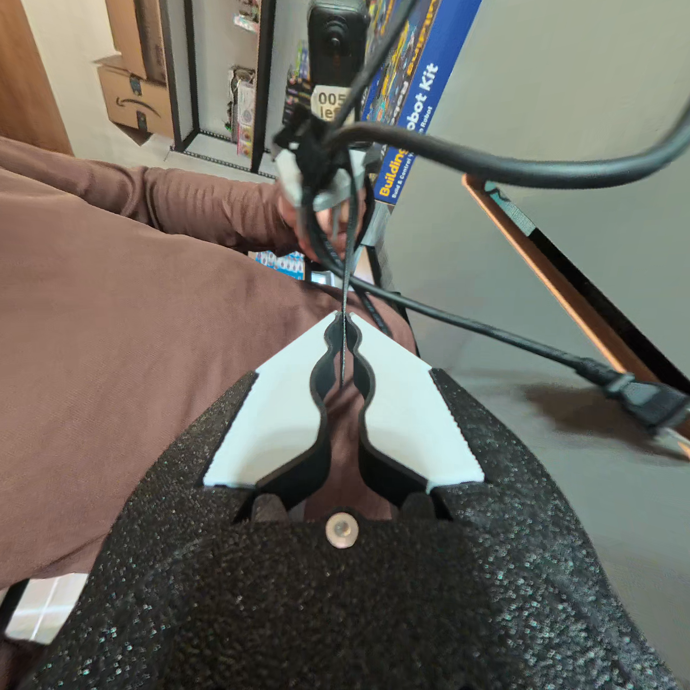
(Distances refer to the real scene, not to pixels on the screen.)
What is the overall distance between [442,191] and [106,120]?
377.0 cm

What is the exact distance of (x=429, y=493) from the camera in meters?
0.062

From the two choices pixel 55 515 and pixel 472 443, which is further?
pixel 55 515

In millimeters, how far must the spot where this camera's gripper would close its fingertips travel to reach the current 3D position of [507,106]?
276

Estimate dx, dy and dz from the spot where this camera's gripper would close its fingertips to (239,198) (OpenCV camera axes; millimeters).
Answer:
(-148, -194, 257)

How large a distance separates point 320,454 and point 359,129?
0.445 ft

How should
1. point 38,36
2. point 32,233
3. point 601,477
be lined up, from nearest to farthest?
1. point 601,477
2. point 32,233
3. point 38,36

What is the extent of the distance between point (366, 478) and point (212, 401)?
0.689ft

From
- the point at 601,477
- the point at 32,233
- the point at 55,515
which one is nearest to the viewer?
the point at 601,477

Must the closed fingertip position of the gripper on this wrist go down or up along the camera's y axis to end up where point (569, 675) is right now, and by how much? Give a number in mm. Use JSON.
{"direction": "down", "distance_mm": 57}

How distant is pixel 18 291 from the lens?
0.226 metres

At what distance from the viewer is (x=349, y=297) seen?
1.283 ft

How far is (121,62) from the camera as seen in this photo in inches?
87.01

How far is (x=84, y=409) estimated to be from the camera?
20.8 centimetres

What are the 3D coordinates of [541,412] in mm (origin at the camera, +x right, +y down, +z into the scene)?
(133, 46, 196)

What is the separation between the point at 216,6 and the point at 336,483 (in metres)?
3.480

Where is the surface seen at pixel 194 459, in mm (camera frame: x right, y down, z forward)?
(-35, 27, 68)

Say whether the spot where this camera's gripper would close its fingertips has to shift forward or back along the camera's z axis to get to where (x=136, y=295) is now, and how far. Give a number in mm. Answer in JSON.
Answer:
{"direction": "forward", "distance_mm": 117}

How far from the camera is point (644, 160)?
91mm

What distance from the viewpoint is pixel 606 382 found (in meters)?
0.154

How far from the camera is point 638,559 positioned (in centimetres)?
13.9

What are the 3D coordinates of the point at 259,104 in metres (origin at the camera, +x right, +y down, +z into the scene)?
(-0.676, -1.895, 2.283)

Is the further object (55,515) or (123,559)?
(55,515)

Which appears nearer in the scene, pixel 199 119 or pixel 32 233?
pixel 32 233

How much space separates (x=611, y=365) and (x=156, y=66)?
10.472 ft

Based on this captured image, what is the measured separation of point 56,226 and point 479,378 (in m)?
0.409

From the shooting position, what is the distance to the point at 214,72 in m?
2.478
